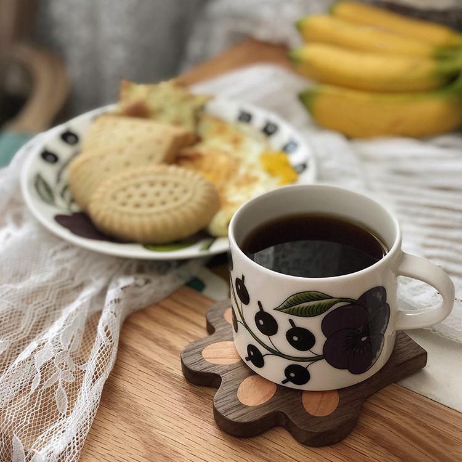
Distance between the white ceramic plate @ (82, 231) and the white ceramic mug @ (327, 305) please
=> 7.5 inches
Give me the depth of the embossed biscuit @ (153, 204).
=> 21.1 inches
depth of the fried egg
=> 23.7 inches
Checking: how far is the white ceramic mug from my camera right now?
=> 16.3 inches
closest to cam between the white ceramic plate and the yellow banana @ (364, 38)?
=> The white ceramic plate
